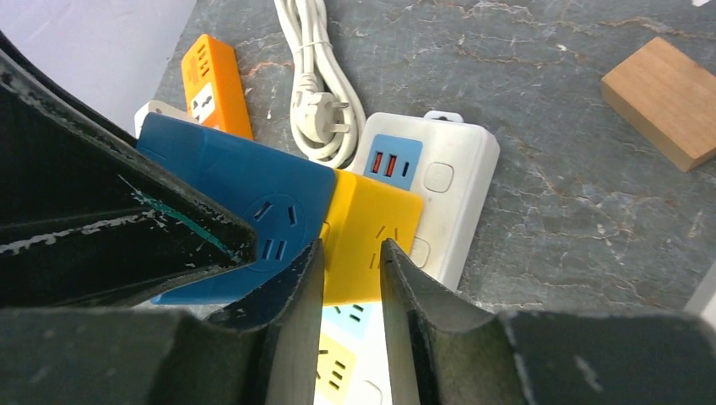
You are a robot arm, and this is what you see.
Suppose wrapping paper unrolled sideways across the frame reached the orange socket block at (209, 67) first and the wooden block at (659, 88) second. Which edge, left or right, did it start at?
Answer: left
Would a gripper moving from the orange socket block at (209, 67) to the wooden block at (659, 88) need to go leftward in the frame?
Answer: no
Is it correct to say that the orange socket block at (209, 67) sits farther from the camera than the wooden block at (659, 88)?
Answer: yes
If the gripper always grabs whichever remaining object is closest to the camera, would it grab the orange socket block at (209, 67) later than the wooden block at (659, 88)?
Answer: yes
